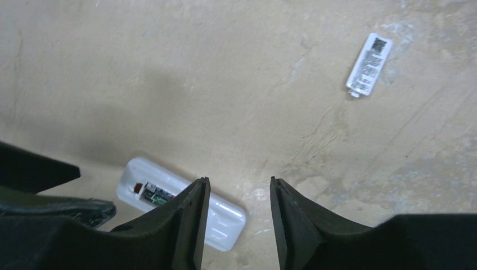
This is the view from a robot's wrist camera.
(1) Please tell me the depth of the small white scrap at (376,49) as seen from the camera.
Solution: 22.6 cm
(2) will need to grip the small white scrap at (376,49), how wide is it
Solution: 2.3 cm
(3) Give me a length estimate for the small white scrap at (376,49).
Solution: 6.0 cm
